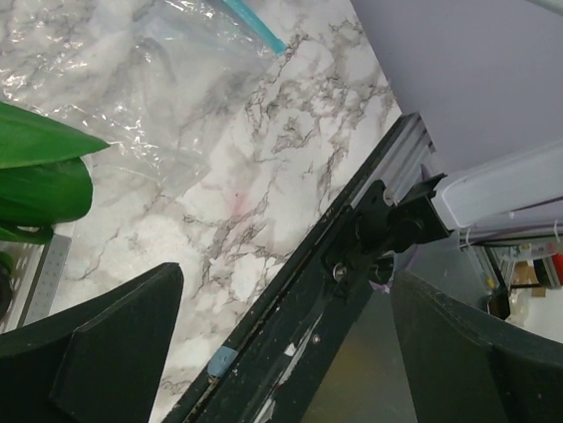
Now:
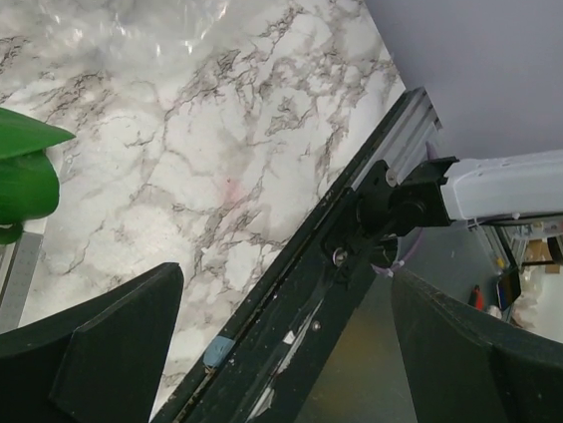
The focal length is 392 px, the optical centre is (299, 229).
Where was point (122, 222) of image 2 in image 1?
[135, 231]
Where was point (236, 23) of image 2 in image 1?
[247, 47]
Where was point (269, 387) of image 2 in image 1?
[270, 398]
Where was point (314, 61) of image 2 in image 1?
[317, 84]
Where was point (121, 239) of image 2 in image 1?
[134, 248]
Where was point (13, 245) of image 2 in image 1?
[42, 247]
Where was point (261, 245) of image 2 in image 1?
[265, 258]
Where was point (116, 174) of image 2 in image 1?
[131, 184]
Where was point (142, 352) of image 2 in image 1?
on the gripper
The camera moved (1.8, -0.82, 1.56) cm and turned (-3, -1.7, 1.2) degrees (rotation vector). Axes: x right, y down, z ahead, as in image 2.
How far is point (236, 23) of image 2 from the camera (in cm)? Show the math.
Match in image 1: (247, 47)
Lens distortion: small
With the camera's turn undone = (247, 47) rotated by (3, 1.7, -1.2) degrees = (253, 23)
Disparity in x = 253 - 236 = 17 px
Pixels from centre = 253 - 299 = -46 px
Depth = (focal length * move right - pixels from centre * move ahead) / disparity = (392 * 1.8 - (-46) * 1.56) / 17 = (705.6 - (-71.76)) / 17 = 777.36 / 17 = 45.7 cm
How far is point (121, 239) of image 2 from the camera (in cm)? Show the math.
Match in image 1: (134, 248)
Lens distortion: small
With the camera's turn undone = (134, 248) rotated by (3, 1.7, -1.2) degrees = (148, 231)
Disparity in x = 148 - 121 = 27 px
Pixels from centre = 148 - 299 = -151 px
Depth = (focal length * move right - pixels from centre * move ahead) / disparity = (392 * 1.8 - (-151) * 1.56) / 27 = (705.6 - (-235.56)) / 27 = 941.16 / 27 = 34.9 cm
